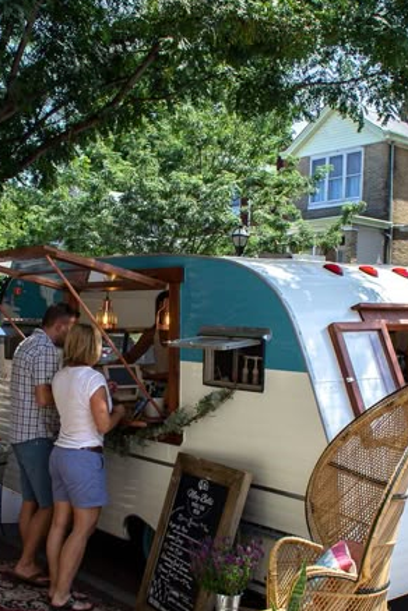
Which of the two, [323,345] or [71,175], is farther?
[71,175]

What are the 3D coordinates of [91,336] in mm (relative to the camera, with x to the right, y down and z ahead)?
(-724, 203, 5368)

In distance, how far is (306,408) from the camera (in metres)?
4.89

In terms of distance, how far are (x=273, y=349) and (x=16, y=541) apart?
3307mm

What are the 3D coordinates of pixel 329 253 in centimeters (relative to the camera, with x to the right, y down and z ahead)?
(100, -41, 678)

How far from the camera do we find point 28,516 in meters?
5.90

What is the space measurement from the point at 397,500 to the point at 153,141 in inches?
656

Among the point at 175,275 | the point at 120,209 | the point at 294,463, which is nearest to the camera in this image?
the point at 294,463

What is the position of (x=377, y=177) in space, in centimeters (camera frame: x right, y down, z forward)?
(558, -408, 2746)

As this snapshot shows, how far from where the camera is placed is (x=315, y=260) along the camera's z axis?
6176 mm

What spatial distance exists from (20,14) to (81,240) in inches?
513

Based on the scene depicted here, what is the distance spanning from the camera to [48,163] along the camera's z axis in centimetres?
816

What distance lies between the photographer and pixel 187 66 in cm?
740

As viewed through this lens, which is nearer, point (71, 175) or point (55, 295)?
point (55, 295)

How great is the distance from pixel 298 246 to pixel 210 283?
1401 centimetres

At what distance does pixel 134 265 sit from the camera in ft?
20.4

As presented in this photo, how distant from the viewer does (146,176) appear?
18.4 meters

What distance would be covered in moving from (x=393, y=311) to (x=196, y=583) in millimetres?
2248

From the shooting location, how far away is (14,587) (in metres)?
5.61

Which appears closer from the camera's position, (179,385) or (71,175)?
(179,385)

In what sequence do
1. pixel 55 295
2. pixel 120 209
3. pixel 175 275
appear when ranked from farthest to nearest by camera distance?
pixel 120 209 > pixel 55 295 > pixel 175 275

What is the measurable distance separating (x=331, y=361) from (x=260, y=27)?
2785 mm

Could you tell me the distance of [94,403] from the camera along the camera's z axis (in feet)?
17.3
